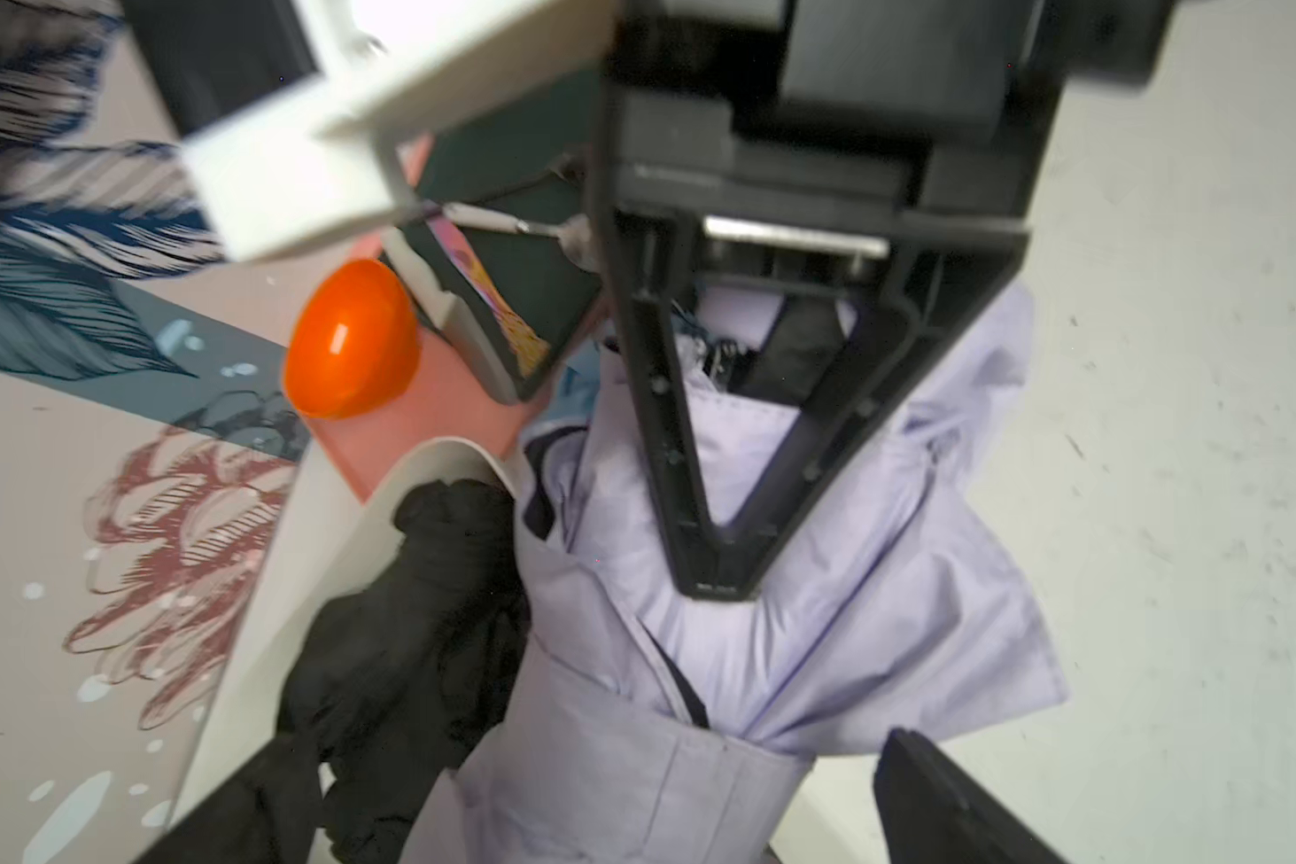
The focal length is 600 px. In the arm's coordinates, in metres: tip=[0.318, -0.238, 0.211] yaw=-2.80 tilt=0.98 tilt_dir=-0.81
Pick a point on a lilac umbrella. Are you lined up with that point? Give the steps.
Lilac umbrella: at (906, 544)
Spot straight below the gripper: (654, 747)
Error right in the image ≈ 0.047 m
Error up in the image ≈ 0.034 m
Image right, in the arm's axes = (cos(yaw), sin(yaw)) = (cos(-2.80), sin(-2.80)) = (-0.942, -0.335)
Image up, in the arm's axes = (-sin(yaw), cos(yaw)) = (0.335, -0.942)
Move = error right × image right + error up × image up = 0.047 × (-0.942, -0.335) + 0.034 × (0.335, -0.942) = (-0.033, -0.048) m
Goal = tip + move = (0.318, -0.238) + (-0.033, -0.048) = (0.285, -0.286) m
Length of the move = √((-0.033)² + (-0.048)²) = 0.058 m
Lined up (within 0.02 m)? 0.058 ≥ 0.02, so no
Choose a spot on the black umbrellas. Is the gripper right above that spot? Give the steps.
Black umbrellas: at (399, 666)
Spot straight below the gripper: (654, 747)
Error right in the image ≈ -0.206 m
Error up in the image ≈ 0.019 m
Image right, in the arm's axes = (cos(yaw), sin(yaw)) = (cos(-2.80), sin(-2.80)) = (-0.942, -0.335)
Image up, in the arm's axes = (-sin(yaw), cos(yaw)) = (0.335, -0.942)
Move = error right × image right + error up × image up = -0.206 × (-0.942, -0.335) + 0.019 × (0.335, -0.942) = (0.200, 0.051) m
Goal = tip + move = (0.318, -0.238) + (0.200, 0.051) = (0.518, -0.187) m
Length of the move = √(0.200² + 0.051²) = 0.206 m
Lined up (within 0.02 m)? 0.206 ≥ 0.02, so no
